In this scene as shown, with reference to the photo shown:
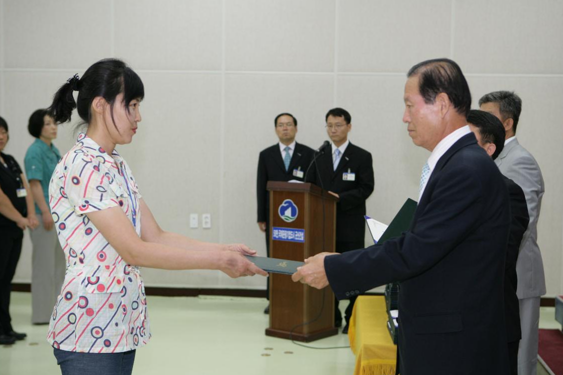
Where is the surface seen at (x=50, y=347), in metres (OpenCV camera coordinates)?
(-1.71, 1.19, 4.53)

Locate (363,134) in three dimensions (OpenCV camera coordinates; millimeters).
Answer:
(865, -563, 6433)

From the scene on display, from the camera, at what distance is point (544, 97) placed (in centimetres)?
624

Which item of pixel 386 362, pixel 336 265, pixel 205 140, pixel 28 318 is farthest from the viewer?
pixel 205 140

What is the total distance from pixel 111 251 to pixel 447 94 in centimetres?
105

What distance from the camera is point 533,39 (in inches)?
245

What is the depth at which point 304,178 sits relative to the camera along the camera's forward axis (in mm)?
5097

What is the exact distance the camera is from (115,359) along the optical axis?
172 cm

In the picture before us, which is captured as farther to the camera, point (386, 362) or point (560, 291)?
point (560, 291)

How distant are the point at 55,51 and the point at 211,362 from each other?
13.4 feet

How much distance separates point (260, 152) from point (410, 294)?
14.8ft

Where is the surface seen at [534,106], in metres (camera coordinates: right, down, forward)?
(2.61, -0.84, 6.24)

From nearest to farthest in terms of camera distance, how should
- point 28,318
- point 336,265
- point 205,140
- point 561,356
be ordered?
point 336,265 < point 561,356 < point 28,318 < point 205,140

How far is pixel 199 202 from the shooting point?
661 centimetres

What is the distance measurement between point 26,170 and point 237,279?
2522 mm

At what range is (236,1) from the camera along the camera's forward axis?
6488mm

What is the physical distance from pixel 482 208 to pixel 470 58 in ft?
16.7

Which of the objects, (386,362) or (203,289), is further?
(203,289)

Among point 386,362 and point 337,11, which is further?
point 337,11

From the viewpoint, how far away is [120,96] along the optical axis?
5.85 feet

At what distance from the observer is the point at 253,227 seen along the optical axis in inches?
259

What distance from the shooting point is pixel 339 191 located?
531cm

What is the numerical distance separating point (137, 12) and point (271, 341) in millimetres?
3840
